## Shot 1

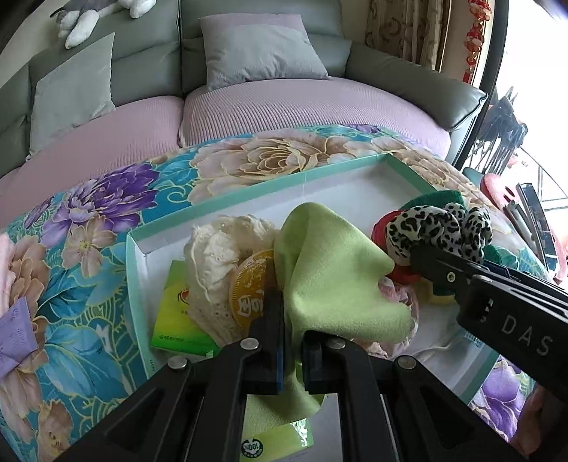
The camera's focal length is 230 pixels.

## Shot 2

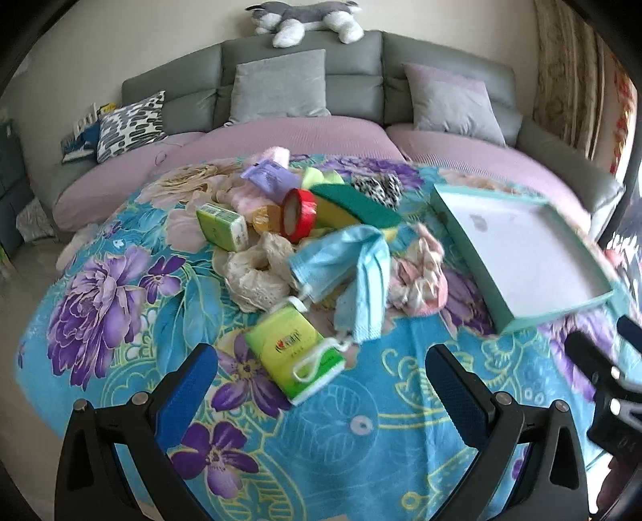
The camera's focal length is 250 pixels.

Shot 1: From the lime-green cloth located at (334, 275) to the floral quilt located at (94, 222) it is 26.4 centimetres.
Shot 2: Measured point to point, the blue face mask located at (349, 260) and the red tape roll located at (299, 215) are 7.2 centimetres apart.
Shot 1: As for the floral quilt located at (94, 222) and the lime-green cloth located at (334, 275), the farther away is the floral quilt.
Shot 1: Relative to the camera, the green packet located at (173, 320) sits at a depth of 12.0 centimetres.
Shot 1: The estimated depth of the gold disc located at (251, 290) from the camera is 10.7 centimetres.
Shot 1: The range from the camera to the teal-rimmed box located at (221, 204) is 18.9 centimetres.
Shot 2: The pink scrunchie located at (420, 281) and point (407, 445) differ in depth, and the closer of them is point (407, 445).
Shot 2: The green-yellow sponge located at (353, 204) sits 24.1 centimetres from the camera.
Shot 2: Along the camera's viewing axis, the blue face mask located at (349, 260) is 20.3 centimetres out.
